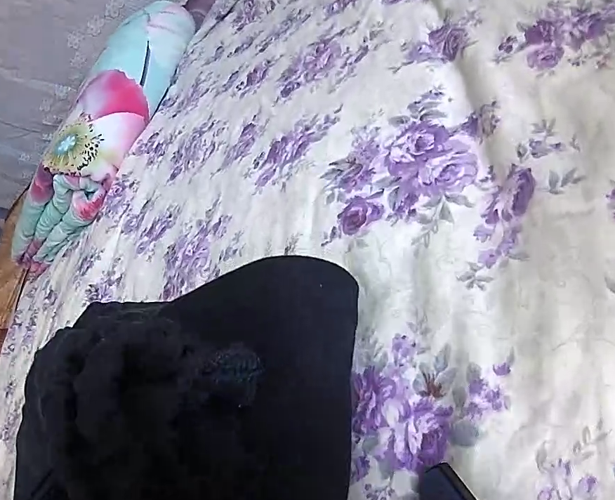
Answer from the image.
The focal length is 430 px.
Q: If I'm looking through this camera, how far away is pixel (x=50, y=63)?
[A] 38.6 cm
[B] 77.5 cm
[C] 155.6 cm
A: B
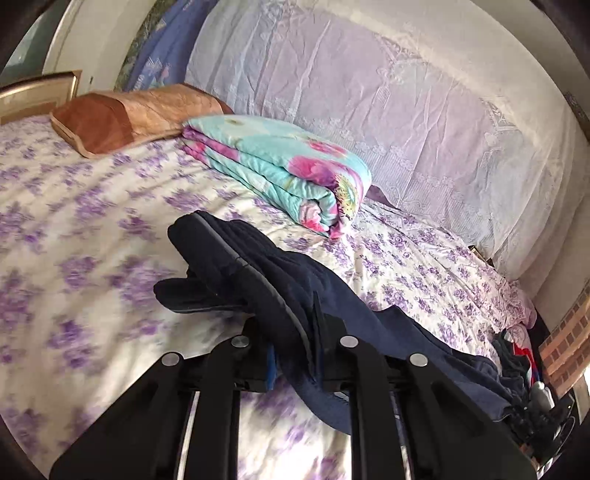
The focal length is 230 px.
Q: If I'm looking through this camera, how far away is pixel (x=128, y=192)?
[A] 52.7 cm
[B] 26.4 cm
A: B
